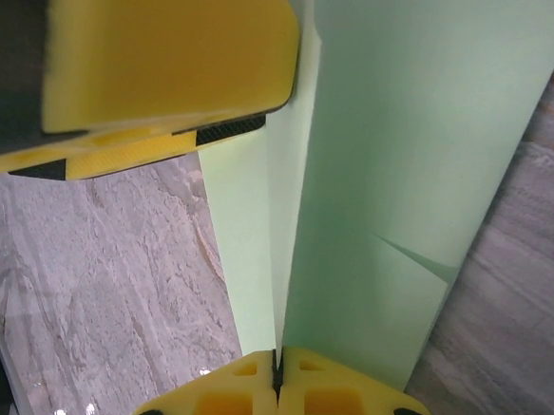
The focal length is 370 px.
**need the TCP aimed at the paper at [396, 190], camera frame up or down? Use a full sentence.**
As shown by the wrist cam, the gripper reaches the paper at [396, 190] in aim by moving up.

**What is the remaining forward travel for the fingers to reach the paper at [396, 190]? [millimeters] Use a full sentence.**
Measured along the approach axis, the fingertips are short of the paper at [396, 190] by 6 millimetres.

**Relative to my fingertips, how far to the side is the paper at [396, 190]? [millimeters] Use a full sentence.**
The left-right offset of the paper at [396, 190] with respect to the end effector is 25 millimetres right.

